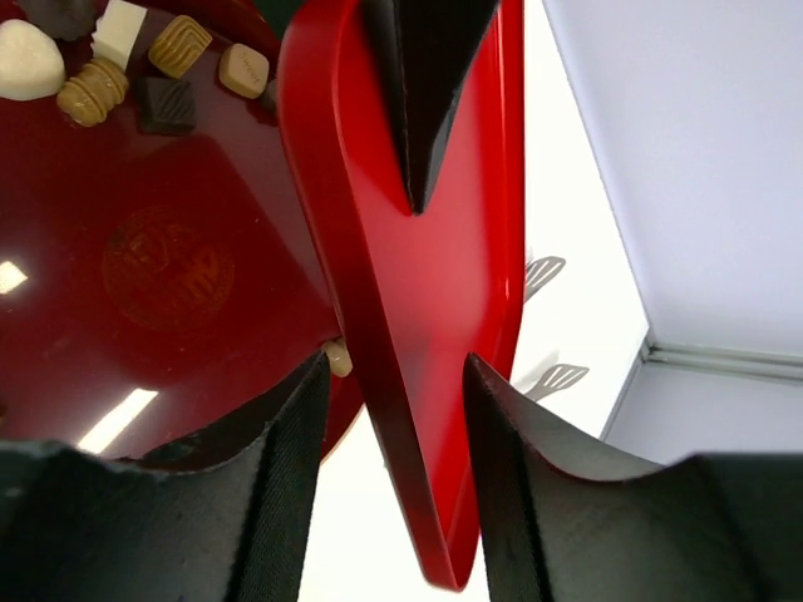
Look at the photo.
Point to a chocolate, then give the depth in m.

94,92, 0.231 m

